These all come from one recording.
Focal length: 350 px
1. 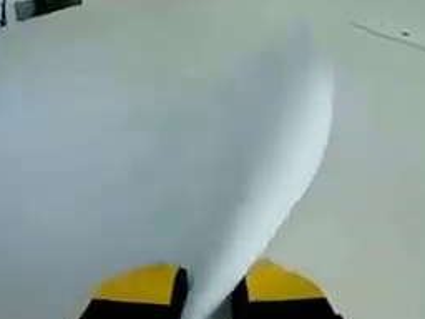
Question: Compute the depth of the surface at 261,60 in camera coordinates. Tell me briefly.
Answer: The camera is 0.30 m from the surface at 261,60.

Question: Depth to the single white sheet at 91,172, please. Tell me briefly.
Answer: Roughly 0.18 m.

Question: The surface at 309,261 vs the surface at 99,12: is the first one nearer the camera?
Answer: yep

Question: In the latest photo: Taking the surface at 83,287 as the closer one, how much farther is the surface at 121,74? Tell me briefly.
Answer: The surface at 121,74 is farther by 0.17 m.

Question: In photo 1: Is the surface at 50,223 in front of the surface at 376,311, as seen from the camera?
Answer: nope

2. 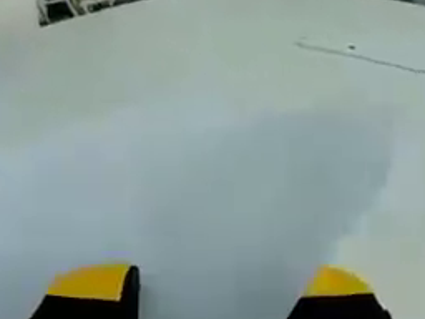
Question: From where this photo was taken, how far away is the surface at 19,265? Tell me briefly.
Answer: The surface at 19,265 sits about 0.13 m away.

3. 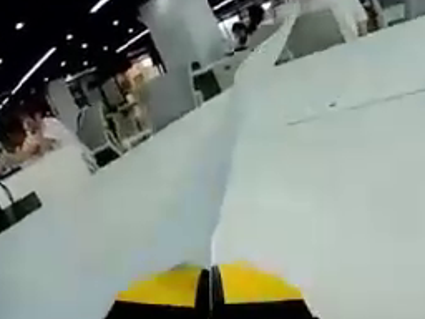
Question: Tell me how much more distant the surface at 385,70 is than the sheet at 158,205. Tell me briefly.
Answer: Looks like 0.07 m.

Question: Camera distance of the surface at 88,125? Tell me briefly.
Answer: The camera is 2.94 m from the surface at 88,125.

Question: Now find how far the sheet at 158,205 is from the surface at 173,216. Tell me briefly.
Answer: My estimate is 0.06 m.

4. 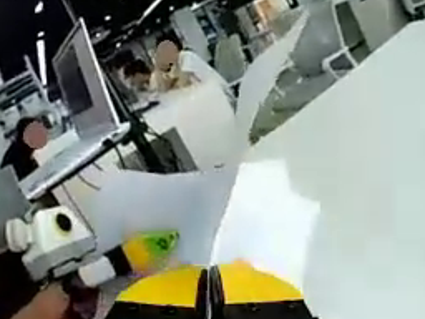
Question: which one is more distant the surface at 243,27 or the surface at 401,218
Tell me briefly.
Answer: The surface at 243,27 lies farther out.

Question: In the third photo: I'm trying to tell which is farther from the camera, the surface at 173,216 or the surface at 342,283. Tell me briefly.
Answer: It's the surface at 173,216.

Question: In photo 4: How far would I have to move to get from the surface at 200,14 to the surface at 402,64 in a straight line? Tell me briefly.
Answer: Roughly 5.25 m in a straight line.

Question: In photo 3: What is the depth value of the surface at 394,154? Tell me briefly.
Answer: Around 0.24 m.

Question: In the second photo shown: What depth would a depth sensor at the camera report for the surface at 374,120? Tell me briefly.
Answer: 0.22 m or so.

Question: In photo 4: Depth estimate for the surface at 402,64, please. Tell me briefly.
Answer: 0.66 m or so.

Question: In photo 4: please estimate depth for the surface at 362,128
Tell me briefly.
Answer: Approximately 0.50 m.

